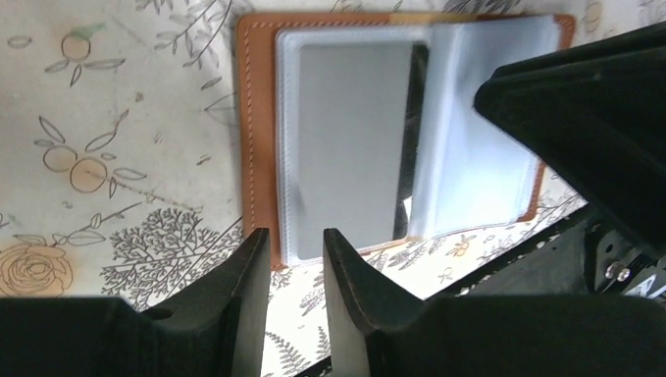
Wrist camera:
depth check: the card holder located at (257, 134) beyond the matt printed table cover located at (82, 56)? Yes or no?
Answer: Yes
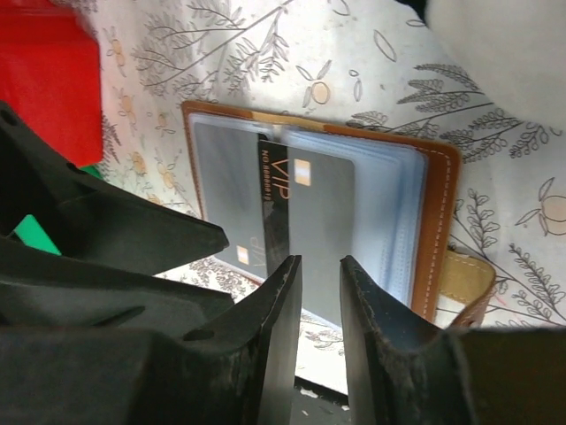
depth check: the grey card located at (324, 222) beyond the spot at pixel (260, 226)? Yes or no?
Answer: No
